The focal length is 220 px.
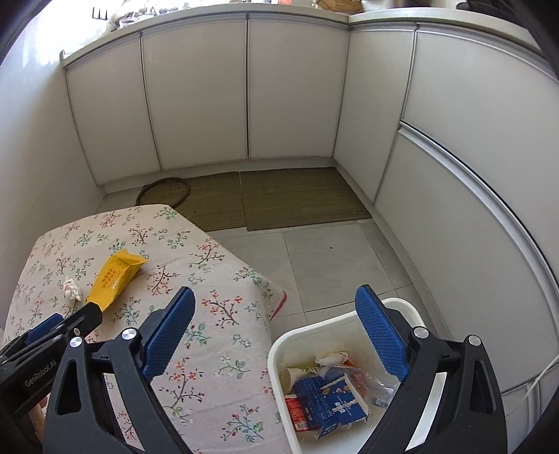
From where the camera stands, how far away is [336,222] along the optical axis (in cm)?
77.5

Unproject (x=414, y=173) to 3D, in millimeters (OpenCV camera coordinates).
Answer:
(379, -157, 485)

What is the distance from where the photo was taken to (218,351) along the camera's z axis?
220 mm

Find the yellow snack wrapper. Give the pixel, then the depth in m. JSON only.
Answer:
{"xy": [114, 276], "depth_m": 0.263}

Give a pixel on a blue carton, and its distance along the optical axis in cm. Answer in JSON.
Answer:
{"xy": [328, 402], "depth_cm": 29.9}

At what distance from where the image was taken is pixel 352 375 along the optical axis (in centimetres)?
31.6

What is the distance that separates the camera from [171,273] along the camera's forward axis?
0.963 ft

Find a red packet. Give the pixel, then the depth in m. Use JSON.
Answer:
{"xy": [297, 412], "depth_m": 0.299}

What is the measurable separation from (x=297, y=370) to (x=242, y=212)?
1.912ft

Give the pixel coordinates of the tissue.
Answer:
(72,288)

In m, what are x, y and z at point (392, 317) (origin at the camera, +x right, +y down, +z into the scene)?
(0.050, 0.037, 0.078)

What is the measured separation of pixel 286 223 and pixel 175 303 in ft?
2.237

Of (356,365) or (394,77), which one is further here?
(394,77)

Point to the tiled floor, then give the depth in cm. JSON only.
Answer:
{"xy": [332, 258], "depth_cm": 65.8}

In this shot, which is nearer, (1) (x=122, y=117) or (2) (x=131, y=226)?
(2) (x=131, y=226)

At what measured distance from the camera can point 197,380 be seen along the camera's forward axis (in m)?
0.191

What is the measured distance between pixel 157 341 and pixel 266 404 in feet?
0.598

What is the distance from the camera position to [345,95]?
0.740 m

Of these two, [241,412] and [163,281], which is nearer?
[241,412]

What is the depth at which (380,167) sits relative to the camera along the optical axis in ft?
2.073

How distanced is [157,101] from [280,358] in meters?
0.904

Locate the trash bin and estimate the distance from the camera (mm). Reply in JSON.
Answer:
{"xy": [280, 344], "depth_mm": 227}

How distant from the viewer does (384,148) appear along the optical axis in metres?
0.591
